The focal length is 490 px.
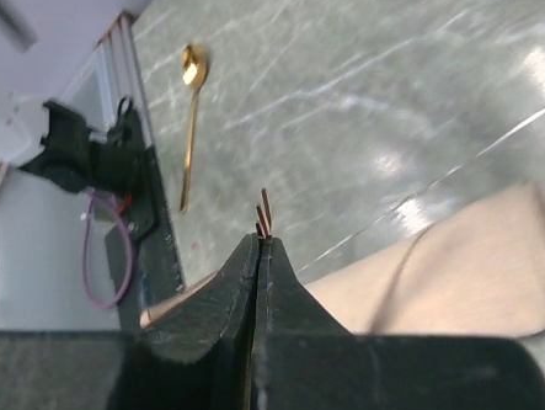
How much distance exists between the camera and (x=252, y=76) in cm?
53.1

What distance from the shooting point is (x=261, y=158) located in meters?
0.50

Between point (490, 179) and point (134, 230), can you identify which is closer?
point (490, 179)

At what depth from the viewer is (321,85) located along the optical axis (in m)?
0.46

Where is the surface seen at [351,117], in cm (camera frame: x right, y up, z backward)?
(7.1, 7.8, -43.0)

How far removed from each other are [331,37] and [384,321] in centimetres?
27.3

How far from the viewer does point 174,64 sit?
64.5 cm

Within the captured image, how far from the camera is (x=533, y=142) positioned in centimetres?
32.3

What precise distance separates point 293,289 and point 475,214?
0.826ft

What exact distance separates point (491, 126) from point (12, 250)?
836mm

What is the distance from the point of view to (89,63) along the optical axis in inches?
32.14

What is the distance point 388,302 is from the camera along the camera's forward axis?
13.66 inches

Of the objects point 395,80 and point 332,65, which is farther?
point 332,65

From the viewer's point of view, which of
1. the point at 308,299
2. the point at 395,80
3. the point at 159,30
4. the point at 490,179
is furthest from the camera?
the point at 159,30

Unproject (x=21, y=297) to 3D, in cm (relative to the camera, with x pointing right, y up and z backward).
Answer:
(-41.9, -15.4, -81.3)

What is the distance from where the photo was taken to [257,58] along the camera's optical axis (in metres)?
0.53

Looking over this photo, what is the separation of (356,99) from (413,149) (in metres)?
0.08

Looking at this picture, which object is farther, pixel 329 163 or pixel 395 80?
pixel 329 163

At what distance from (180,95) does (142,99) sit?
0.301 ft

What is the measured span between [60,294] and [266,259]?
687 mm

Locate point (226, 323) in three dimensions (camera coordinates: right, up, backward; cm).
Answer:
(-0.8, -2.0, -8.3)

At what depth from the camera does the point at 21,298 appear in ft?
2.66

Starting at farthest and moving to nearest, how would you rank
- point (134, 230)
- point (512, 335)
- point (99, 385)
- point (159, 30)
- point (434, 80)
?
point (159, 30) > point (134, 230) > point (434, 80) > point (512, 335) > point (99, 385)
